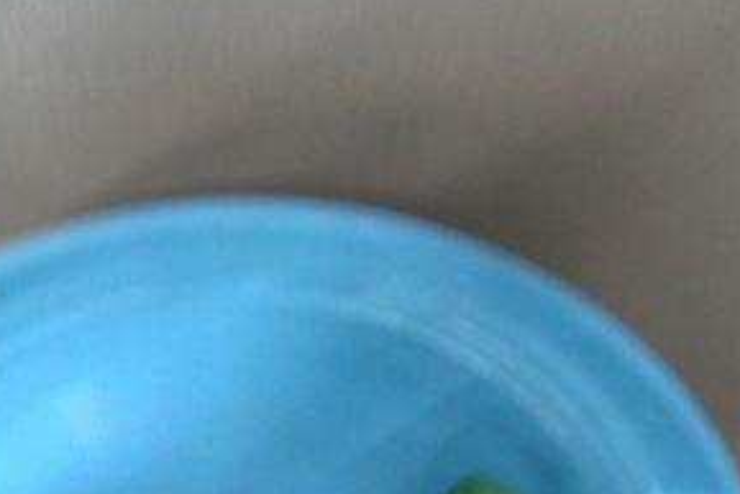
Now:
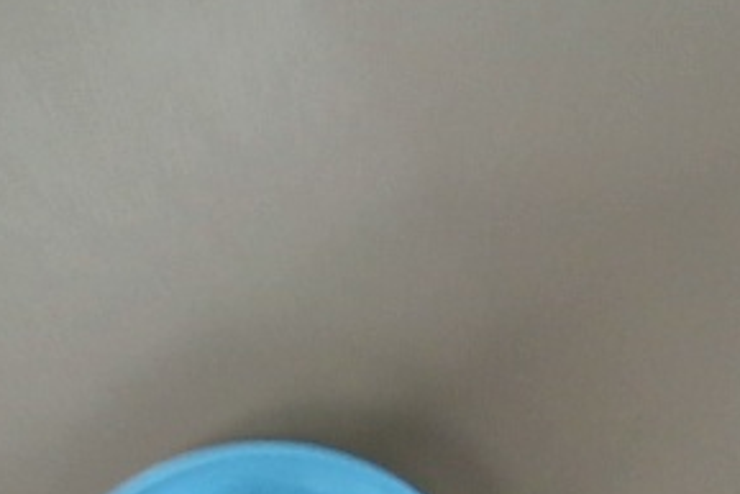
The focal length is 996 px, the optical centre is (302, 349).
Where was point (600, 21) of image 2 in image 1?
out of view
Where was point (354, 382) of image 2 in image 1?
[451, 47]
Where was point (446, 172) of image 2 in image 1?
out of view
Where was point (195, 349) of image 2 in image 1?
out of view
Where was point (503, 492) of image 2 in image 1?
out of view
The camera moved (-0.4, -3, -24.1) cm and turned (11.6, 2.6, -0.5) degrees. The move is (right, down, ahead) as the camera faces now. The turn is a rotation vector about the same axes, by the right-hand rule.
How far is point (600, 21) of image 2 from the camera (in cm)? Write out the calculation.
Match in image 1: out of view, so can't triangulate
Estimated depth ≈ 40.9 cm
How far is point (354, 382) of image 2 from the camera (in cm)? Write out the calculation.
Match in image 1: (451, 47)
Lens distortion: small
With the camera's turn undone = (451, 47) rotated by (-11.6, -2.6, 0.5) degrees = (402, 259)
Disparity in y = 259 - 382 = -123 px
Pixels from centre = 259 - 349 = -90 px
Depth = (focal length · move down - pixels from centre · move ahead) / disparity = (996 · (-3) - (-90) · (-24.1)) / (-123) = (-2988 - 2169) / (-123) = -5157 / (-123) = 41.9 cm
